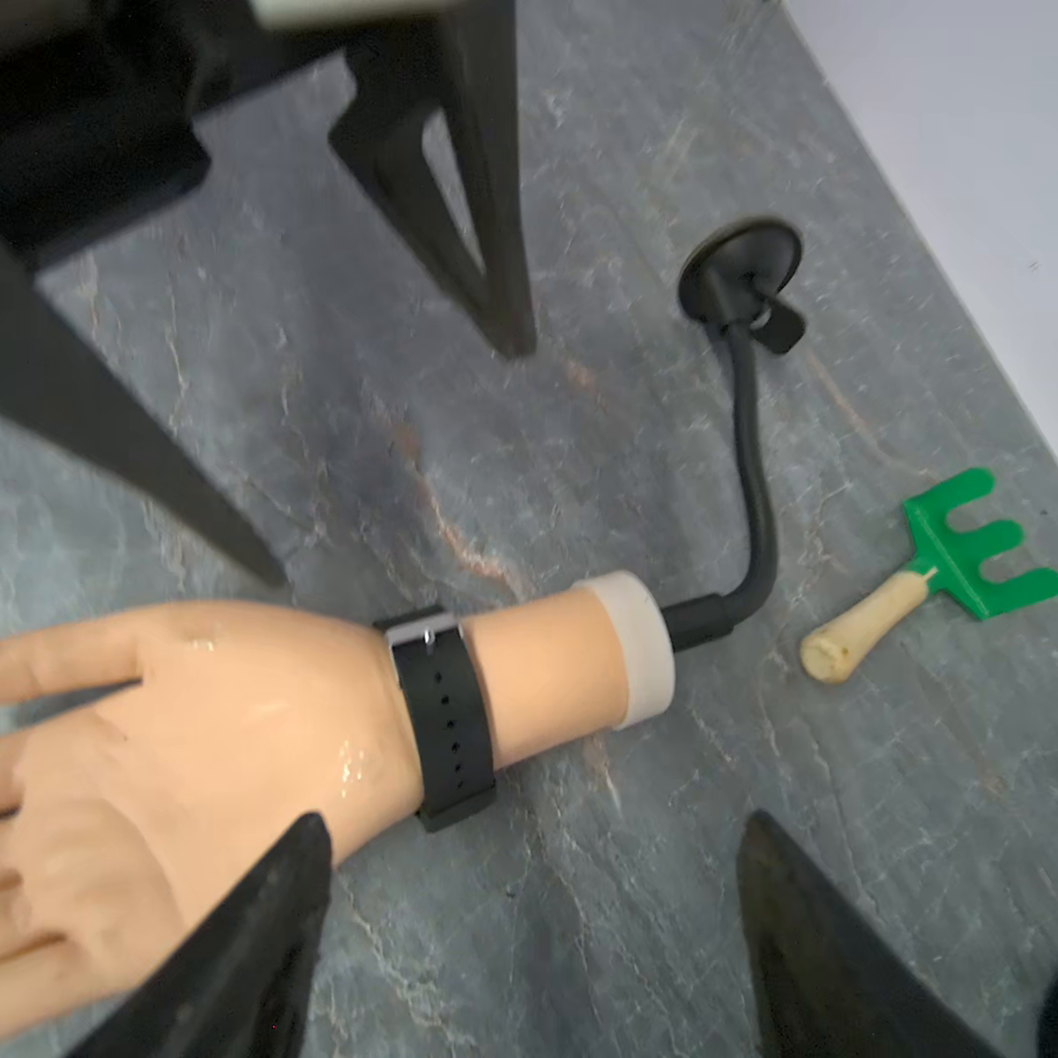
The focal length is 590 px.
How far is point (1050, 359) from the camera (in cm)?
42.4
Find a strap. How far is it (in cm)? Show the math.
Position in the image: (427, 644)
Edges: (412, 723), (485, 708)
Apparent size = sqrt((485 - 412)^2 + (723 - 708)^2) = 75 px
Physical size: about 2.1 cm
Distance = focal length * physical size / apparent size = 590 * 2.1 / 75 = 16.5 cm
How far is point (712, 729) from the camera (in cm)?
25.1
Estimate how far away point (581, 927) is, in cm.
20.4
